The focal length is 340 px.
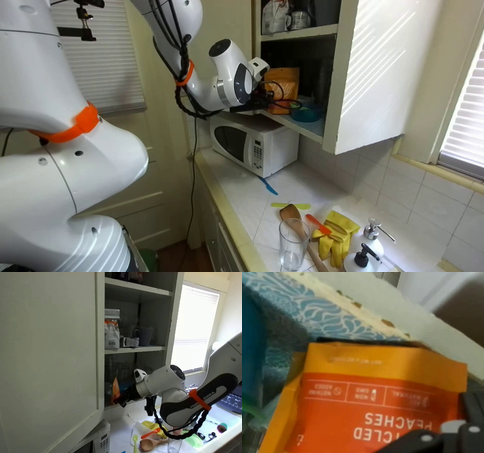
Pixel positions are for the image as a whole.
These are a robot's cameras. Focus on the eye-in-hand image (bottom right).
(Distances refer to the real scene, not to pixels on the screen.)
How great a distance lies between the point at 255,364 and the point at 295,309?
0.110 ft

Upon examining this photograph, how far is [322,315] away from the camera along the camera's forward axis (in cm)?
17.5

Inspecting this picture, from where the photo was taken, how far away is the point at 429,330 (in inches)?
7.07

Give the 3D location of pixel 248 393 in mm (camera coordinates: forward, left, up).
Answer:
(160, 51, -14)

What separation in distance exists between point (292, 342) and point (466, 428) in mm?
129

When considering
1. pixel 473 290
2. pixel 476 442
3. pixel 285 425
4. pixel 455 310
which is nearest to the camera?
pixel 476 442

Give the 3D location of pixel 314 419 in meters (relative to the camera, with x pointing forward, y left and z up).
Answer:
(0.175, 0.024, -0.029)

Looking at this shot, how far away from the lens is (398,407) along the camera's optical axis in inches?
6.39

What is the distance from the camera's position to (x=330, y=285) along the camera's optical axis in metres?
0.152

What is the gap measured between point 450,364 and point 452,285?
138 millimetres

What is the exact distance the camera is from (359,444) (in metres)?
0.161

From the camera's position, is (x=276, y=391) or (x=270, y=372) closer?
(x=270, y=372)

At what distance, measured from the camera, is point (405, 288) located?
1.507 feet

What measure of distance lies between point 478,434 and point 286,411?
0.110 metres

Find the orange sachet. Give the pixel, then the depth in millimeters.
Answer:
[372,421], 163 millimeters

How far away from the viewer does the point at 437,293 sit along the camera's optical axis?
0.323 meters

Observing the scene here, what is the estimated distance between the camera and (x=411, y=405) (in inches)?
6.43

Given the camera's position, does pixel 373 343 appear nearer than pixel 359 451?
No
